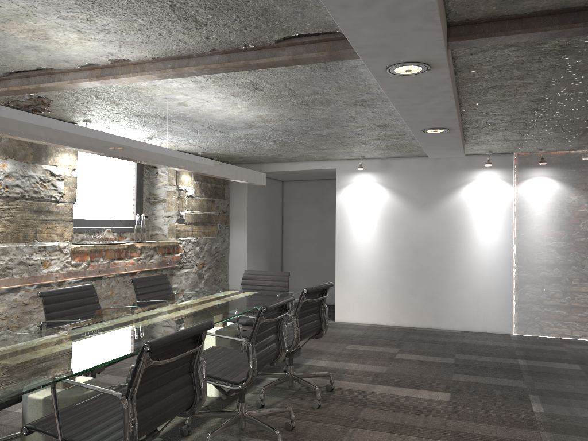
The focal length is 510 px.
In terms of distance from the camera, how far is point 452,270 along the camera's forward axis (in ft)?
20.5

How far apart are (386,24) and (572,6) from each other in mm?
799

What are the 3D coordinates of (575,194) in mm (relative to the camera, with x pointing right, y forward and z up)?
(1232, 2233, 115)

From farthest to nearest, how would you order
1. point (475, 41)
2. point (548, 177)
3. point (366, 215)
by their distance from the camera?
point (366, 215), point (548, 177), point (475, 41)

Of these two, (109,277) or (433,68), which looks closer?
(433,68)

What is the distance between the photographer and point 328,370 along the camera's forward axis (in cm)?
447

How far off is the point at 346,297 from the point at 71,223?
3606 mm

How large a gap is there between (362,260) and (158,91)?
13.0 ft

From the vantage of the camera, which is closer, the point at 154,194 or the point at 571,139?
the point at 571,139

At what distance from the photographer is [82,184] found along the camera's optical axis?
5127 millimetres

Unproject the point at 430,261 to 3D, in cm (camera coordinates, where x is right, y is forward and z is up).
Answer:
(170, 635, -51)

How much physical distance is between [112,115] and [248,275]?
1.85 m

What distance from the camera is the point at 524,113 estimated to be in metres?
3.97

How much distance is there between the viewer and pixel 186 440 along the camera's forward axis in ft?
9.77

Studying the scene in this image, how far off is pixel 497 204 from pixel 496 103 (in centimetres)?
273

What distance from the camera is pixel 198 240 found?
6.48 metres

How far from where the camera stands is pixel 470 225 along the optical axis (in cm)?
620

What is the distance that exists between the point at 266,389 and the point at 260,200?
438 centimetres

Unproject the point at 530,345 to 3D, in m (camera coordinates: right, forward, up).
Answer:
(1.90, 4.09, -1.01)

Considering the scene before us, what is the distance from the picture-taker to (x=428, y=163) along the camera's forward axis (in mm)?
6378

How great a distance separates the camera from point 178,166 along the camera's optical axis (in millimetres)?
3289

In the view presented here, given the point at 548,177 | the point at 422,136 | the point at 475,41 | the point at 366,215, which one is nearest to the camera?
the point at 475,41
